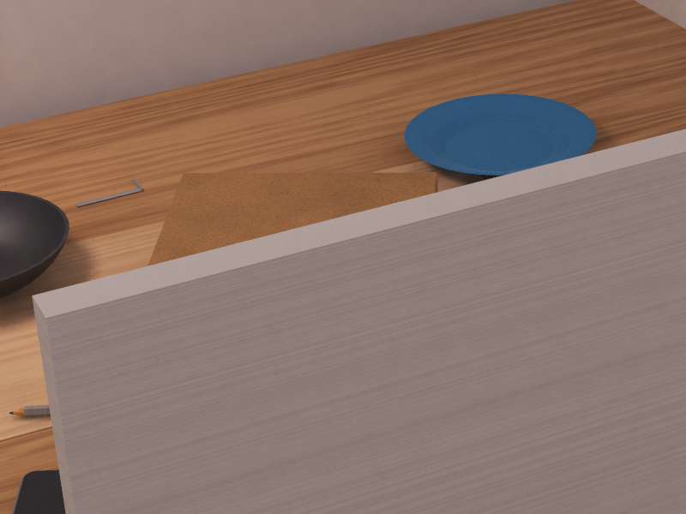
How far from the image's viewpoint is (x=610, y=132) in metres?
1.685

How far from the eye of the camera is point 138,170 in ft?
5.460

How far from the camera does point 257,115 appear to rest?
5.772 ft

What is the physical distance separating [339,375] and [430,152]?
878 millimetres

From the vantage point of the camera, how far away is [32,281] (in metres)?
1.450

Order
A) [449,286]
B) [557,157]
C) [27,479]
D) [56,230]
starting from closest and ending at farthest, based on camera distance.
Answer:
[449,286]
[27,479]
[56,230]
[557,157]

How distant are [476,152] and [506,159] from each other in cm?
3.2

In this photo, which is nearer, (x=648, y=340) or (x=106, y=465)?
(x=106, y=465)

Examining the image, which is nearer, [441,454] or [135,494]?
[135,494]

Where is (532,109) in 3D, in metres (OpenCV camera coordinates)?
(0.180, -0.141, 1.705)

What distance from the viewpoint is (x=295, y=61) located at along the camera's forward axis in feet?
6.243

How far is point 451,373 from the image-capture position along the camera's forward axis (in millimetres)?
801

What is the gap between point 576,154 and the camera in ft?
5.260

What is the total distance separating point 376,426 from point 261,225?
2.160 feet

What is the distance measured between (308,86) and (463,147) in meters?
0.226

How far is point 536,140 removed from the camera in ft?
5.461

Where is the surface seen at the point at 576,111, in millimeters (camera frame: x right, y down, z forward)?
(220, -137, 1682)
